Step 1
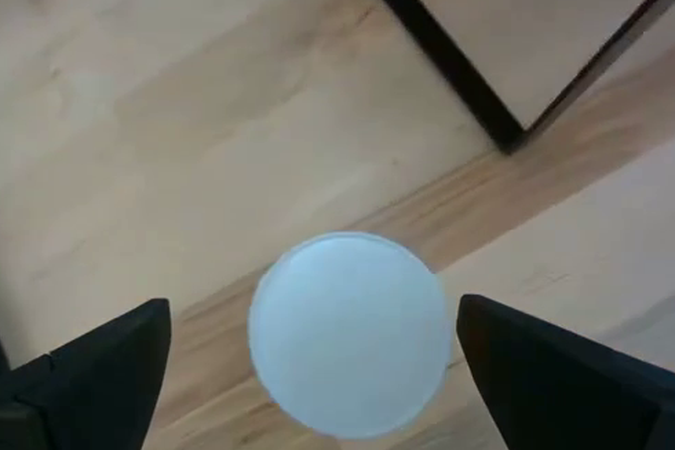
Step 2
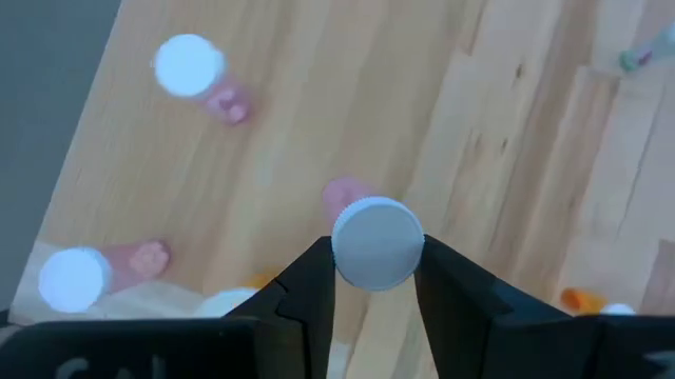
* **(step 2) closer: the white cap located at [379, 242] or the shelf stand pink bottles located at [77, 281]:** white cap
